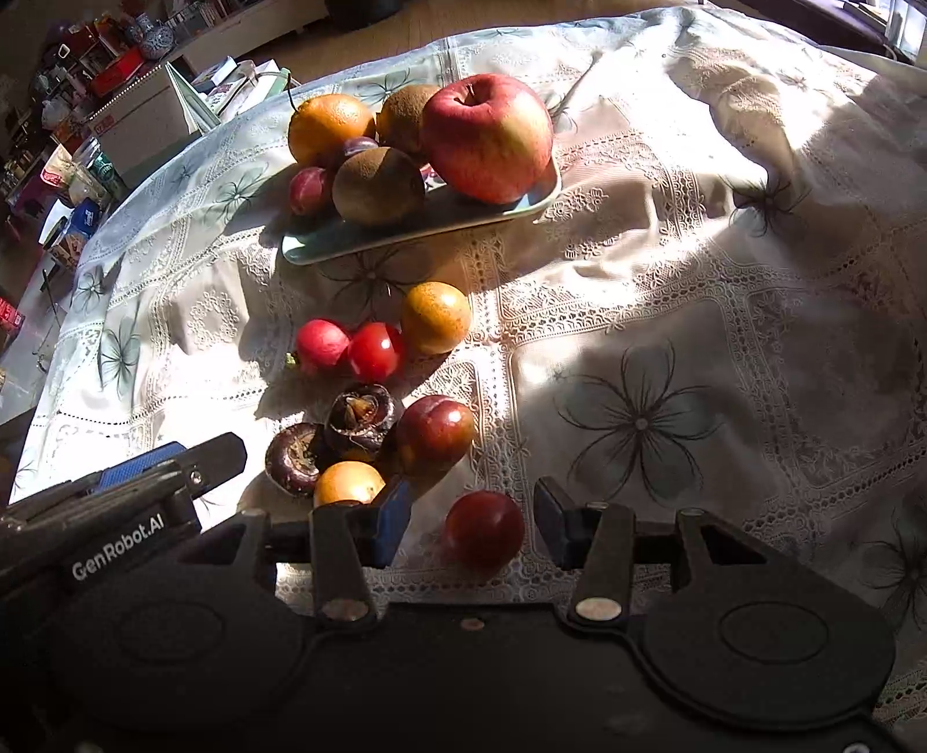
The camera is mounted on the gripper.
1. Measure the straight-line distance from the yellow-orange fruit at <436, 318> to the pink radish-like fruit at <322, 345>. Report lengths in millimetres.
around 68 millimetres
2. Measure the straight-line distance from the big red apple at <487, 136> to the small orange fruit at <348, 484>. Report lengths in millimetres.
around 182 millimetres
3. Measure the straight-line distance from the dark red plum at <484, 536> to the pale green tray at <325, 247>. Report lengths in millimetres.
around 201 millimetres
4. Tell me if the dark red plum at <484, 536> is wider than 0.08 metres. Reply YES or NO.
NO
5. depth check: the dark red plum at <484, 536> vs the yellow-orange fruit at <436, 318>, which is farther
the yellow-orange fruit
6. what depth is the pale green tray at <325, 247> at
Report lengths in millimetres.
around 258 millimetres
